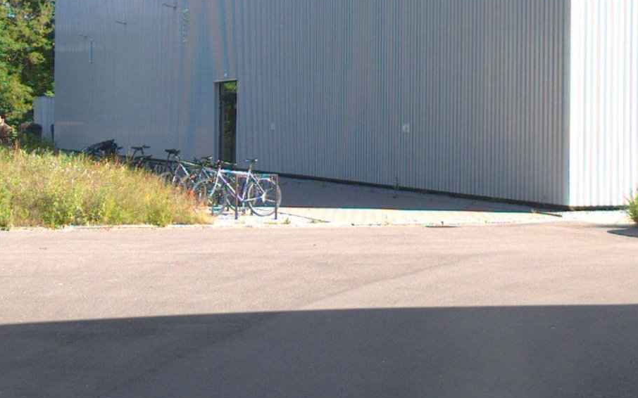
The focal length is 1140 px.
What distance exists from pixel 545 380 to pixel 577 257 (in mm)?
7132

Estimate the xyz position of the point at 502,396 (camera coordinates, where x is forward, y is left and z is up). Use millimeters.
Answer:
(6833, -1049, -1085)

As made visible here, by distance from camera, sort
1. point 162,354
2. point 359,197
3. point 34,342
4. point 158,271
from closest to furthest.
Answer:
point 162,354 < point 34,342 < point 158,271 < point 359,197

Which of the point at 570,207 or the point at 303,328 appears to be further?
the point at 570,207

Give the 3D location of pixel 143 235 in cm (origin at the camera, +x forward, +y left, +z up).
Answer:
(1591, 247, -49)

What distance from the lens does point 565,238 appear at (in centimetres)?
1712

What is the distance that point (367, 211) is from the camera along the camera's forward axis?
2164 cm

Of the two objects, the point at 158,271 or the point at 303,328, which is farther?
the point at 158,271

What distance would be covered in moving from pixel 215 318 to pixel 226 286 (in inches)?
67.5

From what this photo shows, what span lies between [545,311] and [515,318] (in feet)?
1.54

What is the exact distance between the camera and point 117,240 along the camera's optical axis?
49.3 feet

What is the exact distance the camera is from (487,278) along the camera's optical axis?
11752 mm

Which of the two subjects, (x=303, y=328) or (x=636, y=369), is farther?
(x=303, y=328)

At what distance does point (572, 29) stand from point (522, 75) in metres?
1.74

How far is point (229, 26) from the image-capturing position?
38.7 metres

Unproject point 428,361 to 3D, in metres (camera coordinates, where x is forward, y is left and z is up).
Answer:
(7.61, -0.70, -1.00)

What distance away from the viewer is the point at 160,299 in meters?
9.64

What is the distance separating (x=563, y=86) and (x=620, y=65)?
1.16 m

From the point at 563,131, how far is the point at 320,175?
431 inches

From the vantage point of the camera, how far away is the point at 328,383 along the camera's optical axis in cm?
678

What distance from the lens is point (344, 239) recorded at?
1575 centimetres

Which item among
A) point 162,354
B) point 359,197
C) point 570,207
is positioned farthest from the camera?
point 359,197

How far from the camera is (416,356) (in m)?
7.71
